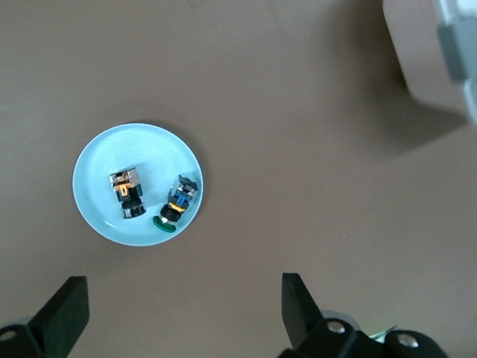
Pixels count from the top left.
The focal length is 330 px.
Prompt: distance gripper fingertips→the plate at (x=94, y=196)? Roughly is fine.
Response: 36 cm

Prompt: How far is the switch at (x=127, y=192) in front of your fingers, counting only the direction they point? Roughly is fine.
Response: 29 cm

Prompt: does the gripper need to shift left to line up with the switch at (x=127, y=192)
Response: Yep

